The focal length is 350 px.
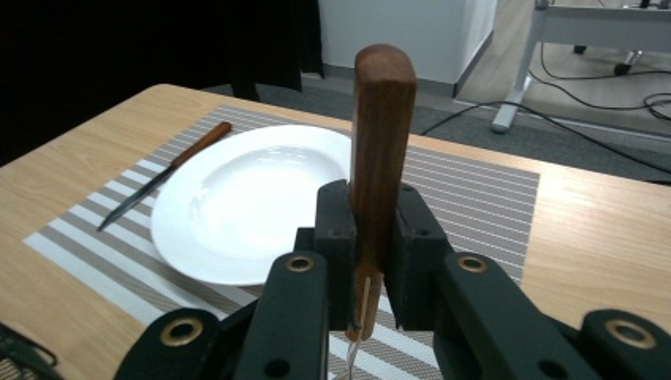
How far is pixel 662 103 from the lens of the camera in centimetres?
145.9

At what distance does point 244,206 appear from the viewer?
1.126 ft

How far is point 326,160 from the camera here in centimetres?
36.0

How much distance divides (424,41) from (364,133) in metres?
1.701

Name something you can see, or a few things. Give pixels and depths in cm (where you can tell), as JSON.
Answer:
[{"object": "white plate", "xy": [238, 203], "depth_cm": 34.8}, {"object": "knife", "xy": [162, 174]}]

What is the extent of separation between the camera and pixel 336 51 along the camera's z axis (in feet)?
6.144

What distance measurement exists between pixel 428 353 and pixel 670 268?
0.647ft

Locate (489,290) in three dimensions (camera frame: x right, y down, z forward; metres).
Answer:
(0.028, 0.018, 0.063)

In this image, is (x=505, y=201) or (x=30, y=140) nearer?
(x=505, y=201)

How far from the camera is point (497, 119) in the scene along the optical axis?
4.687 feet

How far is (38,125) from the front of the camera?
92.5 centimetres

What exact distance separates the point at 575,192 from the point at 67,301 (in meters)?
0.464

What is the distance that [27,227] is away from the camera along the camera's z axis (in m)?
0.366

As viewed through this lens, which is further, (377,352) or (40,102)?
(40,102)

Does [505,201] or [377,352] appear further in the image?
[505,201]

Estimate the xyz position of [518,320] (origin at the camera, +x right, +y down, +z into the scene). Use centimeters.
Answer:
(3.0, 2.1, 5.6)

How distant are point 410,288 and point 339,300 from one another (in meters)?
0.017

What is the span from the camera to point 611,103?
1.499 meters
